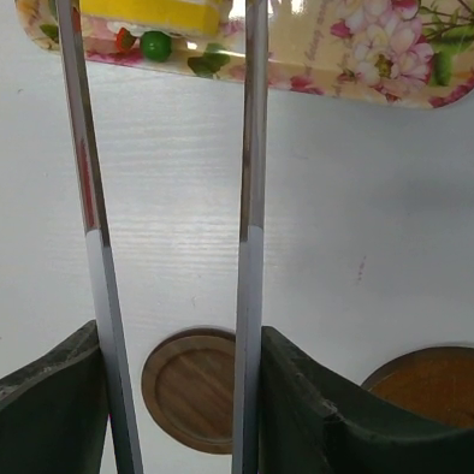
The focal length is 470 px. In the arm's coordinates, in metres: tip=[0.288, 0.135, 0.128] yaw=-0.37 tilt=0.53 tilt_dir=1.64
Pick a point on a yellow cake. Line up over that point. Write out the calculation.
Yellow cake: at (184, 10)
Going straight down, the gripper lands at: (236, 225)
Gap right in the picture: about -0.022 m
Gap up in the picture: about 0.101 m
Picture right, in the arm's axes = (cos(yaw), sin(yaw)) = (cos(-0.37), sin(-0.37)) = (0.932, -0.362)
Picture up, in the arm's axes = (-sin(yaw), cos(yaw)) = (0.362, 0.932)
Move = gap right * picture right + gap up * picture up = -0.022 * (0.932, -0.362) + 0.101 * (0.362, 0.932) = (0.016, 0.102) m
New position = tip + move = (0.288, 0.135) + (0.016, 0.102) = (0.304, 0.237) m
Distance to move = sqrt(0.016^2 + 0.102^2) = 0.103 m
Already lined up (within 0.02 m)? 0.103 >= 0.02, so no
